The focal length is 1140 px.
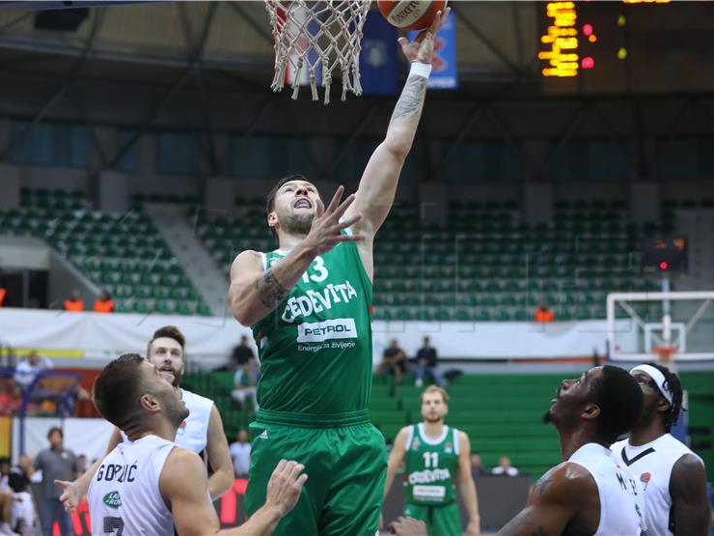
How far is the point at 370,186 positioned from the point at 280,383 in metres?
0.99

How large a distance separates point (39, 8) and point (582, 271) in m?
20.8

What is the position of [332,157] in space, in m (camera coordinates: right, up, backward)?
(-0.66, 2.94, -30.42)

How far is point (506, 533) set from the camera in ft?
13.5

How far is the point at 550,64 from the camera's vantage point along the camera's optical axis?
59.5ft

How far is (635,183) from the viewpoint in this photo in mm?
29397

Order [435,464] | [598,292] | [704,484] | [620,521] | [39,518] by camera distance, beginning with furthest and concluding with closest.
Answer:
[598,292] → [39,518] → [435,464] → [704,484] → [620,521]

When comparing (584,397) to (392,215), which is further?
(392,215)

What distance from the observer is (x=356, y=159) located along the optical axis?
3042 cm

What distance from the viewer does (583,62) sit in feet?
62.8

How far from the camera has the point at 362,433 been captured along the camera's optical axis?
4934 mm

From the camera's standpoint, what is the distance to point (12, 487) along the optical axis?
15.3 meters

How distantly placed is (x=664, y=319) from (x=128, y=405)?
46.9 ft

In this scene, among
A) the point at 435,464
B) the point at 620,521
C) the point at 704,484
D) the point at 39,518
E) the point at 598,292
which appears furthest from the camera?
the point at 598,292

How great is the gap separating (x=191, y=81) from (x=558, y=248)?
10.3 m

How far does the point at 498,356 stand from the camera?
77.6 ft

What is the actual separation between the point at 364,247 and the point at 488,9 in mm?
24253

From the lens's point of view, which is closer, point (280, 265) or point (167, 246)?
point (280, 265)

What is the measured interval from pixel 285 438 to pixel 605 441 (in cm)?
136

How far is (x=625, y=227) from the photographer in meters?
28.4

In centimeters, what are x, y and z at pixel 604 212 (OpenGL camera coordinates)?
(631, 140, -2901)

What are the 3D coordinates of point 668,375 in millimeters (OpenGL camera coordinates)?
(1520, -523, -5560)

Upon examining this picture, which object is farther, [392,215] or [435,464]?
[392,215]
